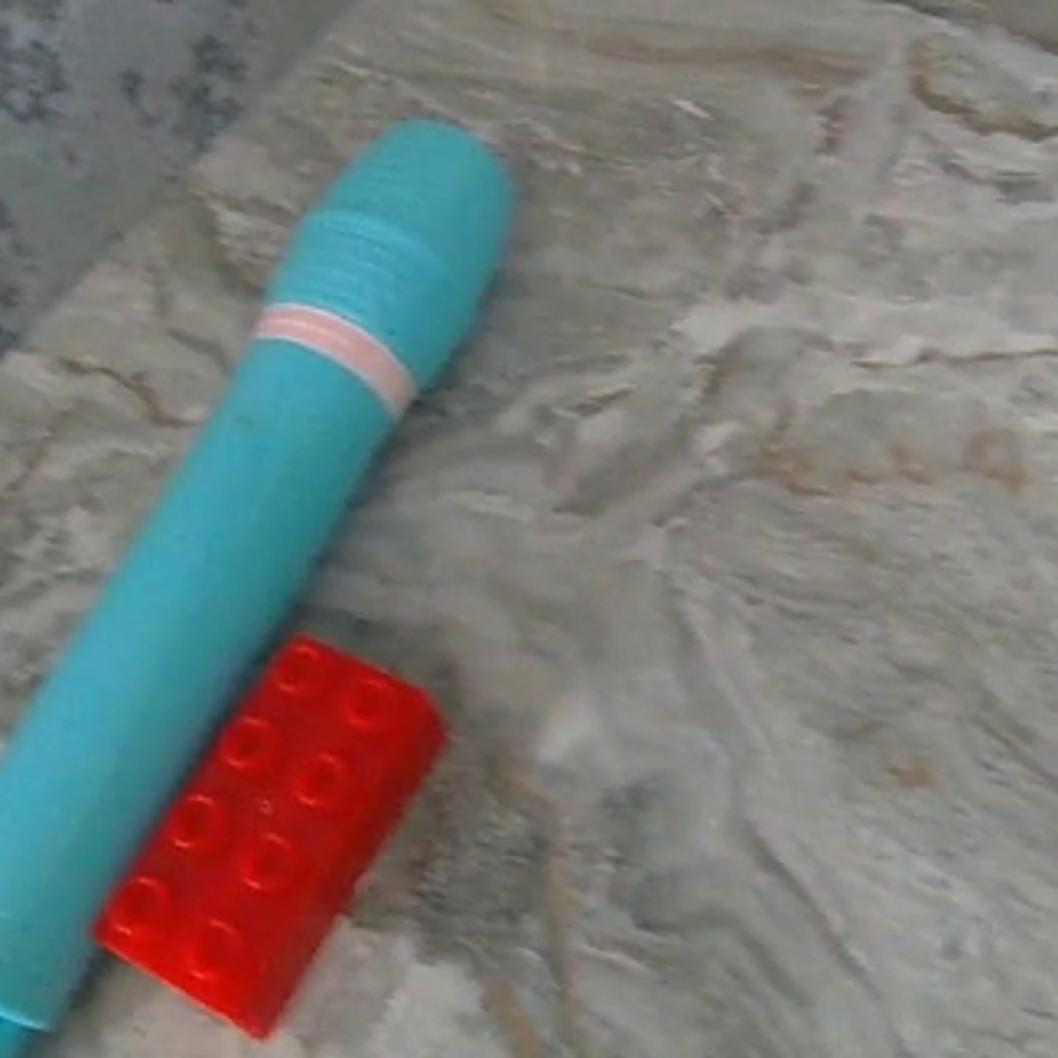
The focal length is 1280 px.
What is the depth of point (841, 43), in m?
0.37
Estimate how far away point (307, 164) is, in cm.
35.9
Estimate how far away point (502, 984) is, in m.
0.22
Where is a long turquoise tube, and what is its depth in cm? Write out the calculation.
Position in the image: (239, 581)
Edges: (102, 596), (250, 680)
Size in pixels = √((250 − 102)² + (680 − 596)²) = 170 px
Actual size ≈ 3.2 cm
Distance = focal length × actual size / size in pixels = 1280 × 3.2 / 170 = 24.1 cm
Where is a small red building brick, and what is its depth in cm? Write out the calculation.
Position in the image: (268, 828)
Edges: (176, 992), (372, 665)
Size in pixels = √((372 − 176)² + (992 − 665)²) = 381 px
Actual size ≈ 6.3 cm
Distance = focal length × actual size / size in pixels = 1280 × 6.3 / 381 = 21.2 cm
